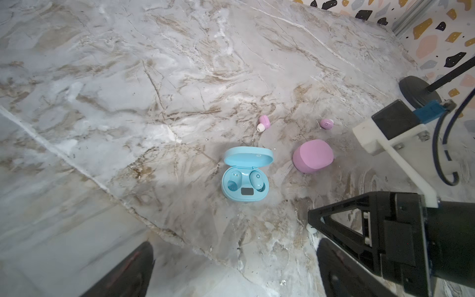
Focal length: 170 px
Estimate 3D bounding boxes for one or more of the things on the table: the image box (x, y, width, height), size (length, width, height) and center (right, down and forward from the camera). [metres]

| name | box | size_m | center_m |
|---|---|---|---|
| light blue earbud case | [221, 146, 53, 56] | [0.058, 0.049, 0.052] | [0.012, 0.032, 0.194] |

